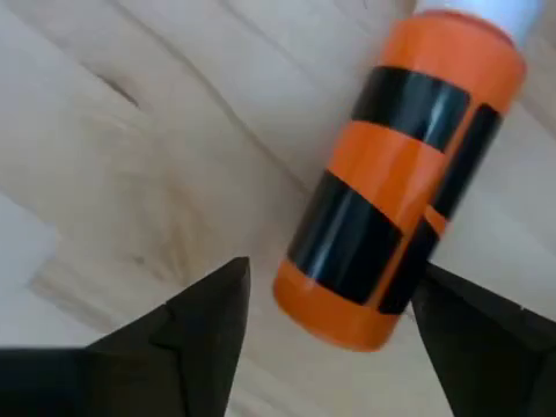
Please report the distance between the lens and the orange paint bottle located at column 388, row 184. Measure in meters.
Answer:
about 0.077 metres
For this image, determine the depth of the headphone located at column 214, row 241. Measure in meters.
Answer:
I'd need a view that shows the headphone, and this one doesn't.
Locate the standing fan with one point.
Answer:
The camera can't see the standing fan from here.
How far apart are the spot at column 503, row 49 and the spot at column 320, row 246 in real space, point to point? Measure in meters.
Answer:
about 0.056 metres
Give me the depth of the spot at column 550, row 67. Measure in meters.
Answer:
about 0.107 metres
